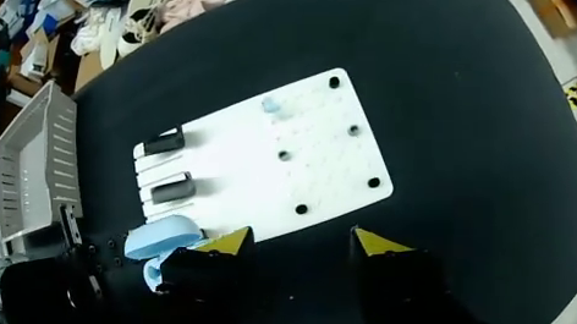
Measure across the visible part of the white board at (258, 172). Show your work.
True span ~ 15.8 cm
Edge pixels: (234, 105), (281, 234)
Span in the image = sqrt((281 - 234)**2 + (234 - 105)**2) = 137 px
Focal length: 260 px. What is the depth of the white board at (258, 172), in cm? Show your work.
Distance = focal length * true span / span in the image = 260 * 15.8 / 137 = 30.0 cm
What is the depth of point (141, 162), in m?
0.296
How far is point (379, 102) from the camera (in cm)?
29.5
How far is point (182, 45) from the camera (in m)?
0.346
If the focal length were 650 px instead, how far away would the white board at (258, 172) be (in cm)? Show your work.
Distance = focal length * true span / span in the image = 650 * 15.8 / 137 = 75.0 cm
